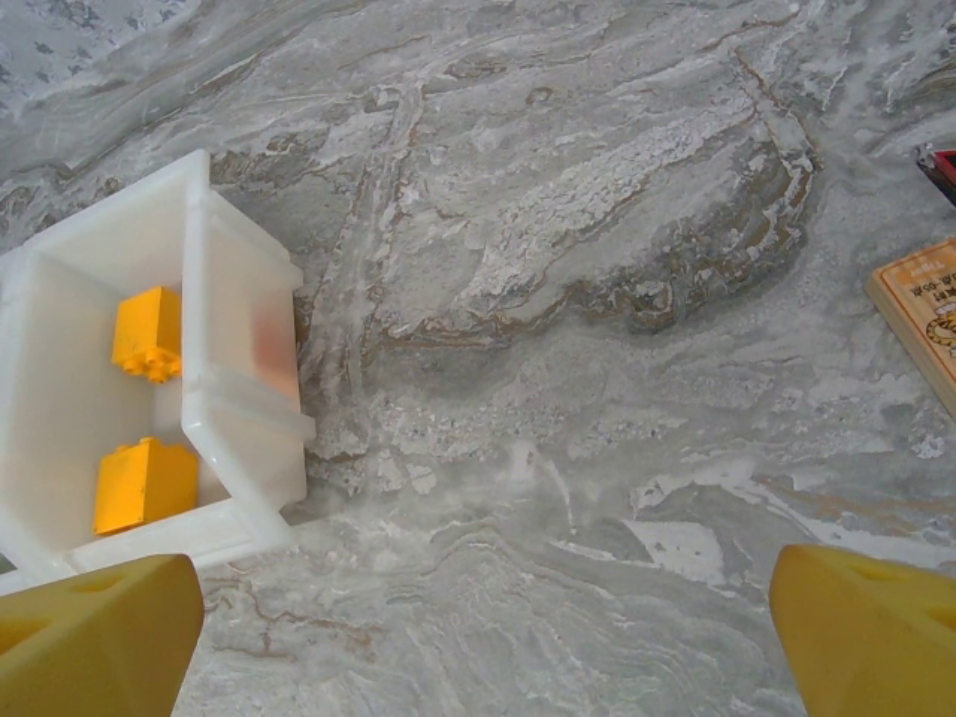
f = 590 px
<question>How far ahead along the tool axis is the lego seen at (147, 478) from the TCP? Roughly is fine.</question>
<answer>155 mm forward.</answer>
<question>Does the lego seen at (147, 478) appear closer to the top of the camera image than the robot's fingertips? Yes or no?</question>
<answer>Yes.</answer>
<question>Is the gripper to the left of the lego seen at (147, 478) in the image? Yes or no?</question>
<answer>no</answer>
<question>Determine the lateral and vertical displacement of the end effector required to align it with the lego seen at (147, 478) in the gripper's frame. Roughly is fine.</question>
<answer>158 mm left; 96 mm down.</answer>
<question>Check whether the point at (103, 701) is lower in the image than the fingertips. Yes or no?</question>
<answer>Yes.</answer>
